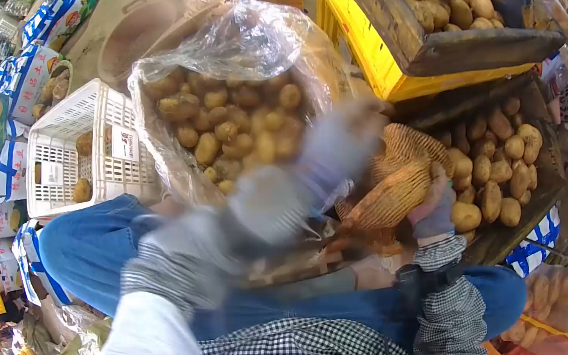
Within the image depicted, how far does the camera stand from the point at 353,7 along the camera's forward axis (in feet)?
1.393

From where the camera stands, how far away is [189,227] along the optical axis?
0.739ft

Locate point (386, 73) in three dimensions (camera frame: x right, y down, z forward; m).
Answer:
(0.198, -0.197, 0.402)

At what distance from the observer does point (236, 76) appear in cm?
53.5

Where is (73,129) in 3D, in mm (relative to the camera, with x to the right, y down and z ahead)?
(-860, -197, 687)

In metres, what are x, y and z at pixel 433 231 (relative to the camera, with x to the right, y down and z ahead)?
(0.214, 0.077, 0.289)

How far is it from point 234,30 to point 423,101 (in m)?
0.525

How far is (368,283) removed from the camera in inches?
19.14

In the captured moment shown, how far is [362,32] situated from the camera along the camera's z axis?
0.434 m

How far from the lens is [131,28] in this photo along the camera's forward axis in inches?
28.82

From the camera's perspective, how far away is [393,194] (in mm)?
345

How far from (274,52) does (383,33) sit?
0.268 metres

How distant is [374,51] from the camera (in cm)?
42.1

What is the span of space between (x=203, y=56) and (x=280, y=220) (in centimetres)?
47.6

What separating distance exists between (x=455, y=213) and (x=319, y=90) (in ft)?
1.579

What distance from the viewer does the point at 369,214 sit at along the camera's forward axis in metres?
0.369
